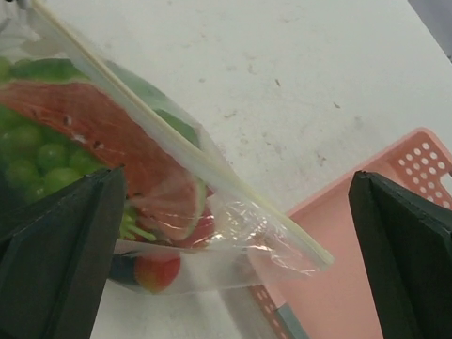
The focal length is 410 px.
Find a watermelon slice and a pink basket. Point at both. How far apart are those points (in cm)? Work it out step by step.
Watermelon slice: at (70, 105), depth: about 23.2 cm
Pink basket: at (319, 309), depth: about 44.1 cm
Offset in the image plane: about 27.7 cm
Depth offset = 44.1 - 23.2 = 20.9 cm
Total distance = sqrt(offset in the image plane^2 + depth offset^2) = sqrt(27.7^2 + 20.9^2) = 34.7 cm
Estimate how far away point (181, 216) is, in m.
0.247
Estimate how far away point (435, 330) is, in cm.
8.7
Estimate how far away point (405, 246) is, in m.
0.102
